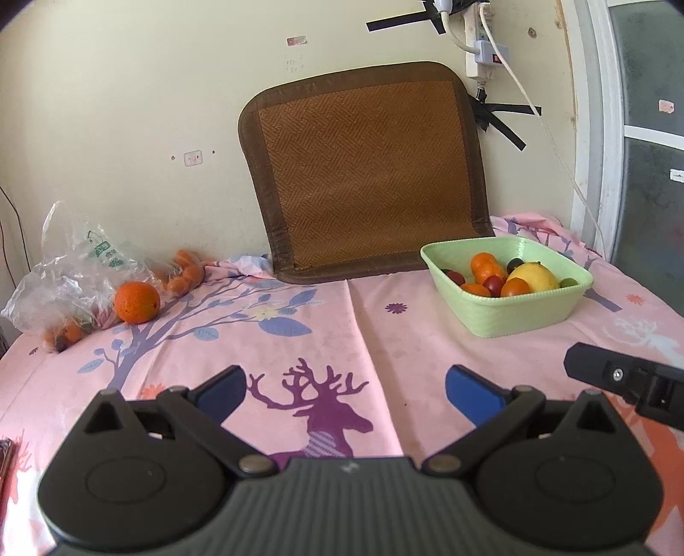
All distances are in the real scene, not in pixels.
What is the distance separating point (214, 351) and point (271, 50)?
46.2 centimetres

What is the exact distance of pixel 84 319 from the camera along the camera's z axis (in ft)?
1.21

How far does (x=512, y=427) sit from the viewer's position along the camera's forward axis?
0.07 meters

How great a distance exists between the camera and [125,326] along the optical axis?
1.263ft

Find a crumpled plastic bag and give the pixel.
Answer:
(64, 274)

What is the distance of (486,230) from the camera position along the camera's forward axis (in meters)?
0.53

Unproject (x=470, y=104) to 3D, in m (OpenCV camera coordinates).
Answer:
(0.205, -0.323, 0.448)

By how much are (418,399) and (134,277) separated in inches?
16.98

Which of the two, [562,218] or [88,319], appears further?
[562,218]

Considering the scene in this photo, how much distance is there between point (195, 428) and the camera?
0.07 meters

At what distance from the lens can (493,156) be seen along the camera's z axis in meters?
0.51

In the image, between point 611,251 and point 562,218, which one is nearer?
point 611,251

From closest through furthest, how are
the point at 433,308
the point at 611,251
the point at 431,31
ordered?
the point at 433,308 → the point at 431,31 → the point at 611,251

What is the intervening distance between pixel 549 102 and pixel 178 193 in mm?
731

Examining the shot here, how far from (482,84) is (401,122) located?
0.570ft

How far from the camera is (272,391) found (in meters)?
0.26

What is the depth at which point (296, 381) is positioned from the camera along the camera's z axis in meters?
0.27

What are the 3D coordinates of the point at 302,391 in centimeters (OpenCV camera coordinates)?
(-4.1, 8.3, 26.1)
